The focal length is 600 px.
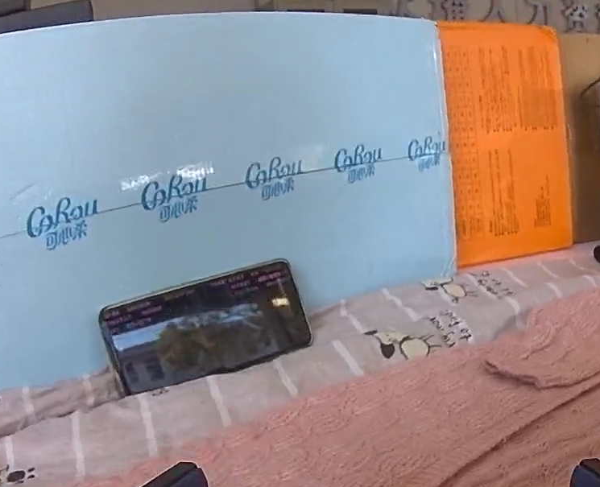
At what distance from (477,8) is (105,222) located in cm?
499.5

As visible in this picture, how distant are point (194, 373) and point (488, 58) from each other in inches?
19.23

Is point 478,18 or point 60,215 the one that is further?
point 478,18

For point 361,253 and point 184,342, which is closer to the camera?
point 184,342

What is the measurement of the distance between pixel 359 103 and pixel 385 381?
10.97 inches

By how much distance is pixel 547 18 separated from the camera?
494.5cm

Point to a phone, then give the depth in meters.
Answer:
[207,327], 0.447 meters

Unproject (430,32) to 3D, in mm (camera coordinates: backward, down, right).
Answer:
(-577, -218, 125)

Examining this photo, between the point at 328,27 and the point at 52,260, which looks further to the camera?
the point at 328,27

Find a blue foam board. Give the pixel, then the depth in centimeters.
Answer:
(186, 153), 45.2 centimeters

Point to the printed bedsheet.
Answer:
(389, 323)

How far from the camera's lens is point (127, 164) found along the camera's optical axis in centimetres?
42.7

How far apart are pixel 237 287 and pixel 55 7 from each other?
0.27m

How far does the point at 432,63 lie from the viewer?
0.58 meters

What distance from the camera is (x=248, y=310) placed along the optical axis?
468 mm

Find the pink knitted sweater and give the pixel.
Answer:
(592, 414)

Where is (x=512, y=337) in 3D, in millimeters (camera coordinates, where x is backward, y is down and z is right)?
(-386, 63, 144)

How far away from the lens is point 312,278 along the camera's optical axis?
522 mm

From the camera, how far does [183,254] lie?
1.493 ft

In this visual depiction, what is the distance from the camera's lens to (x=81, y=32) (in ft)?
1.31

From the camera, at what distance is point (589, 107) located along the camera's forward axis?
69.8 cm
